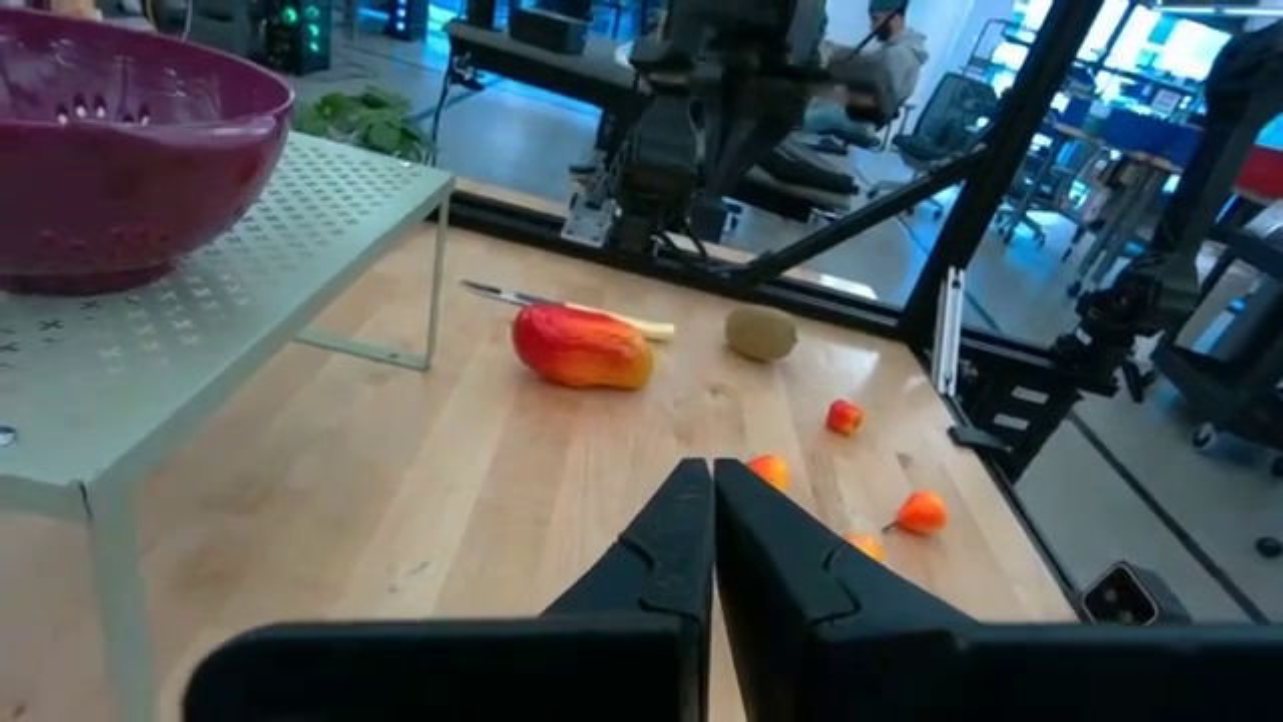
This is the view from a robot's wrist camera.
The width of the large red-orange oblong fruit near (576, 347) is 59 millimetres.
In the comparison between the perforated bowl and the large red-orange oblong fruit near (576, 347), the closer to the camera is the perforated bowl.
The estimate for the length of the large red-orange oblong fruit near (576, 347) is 115 millimetres.
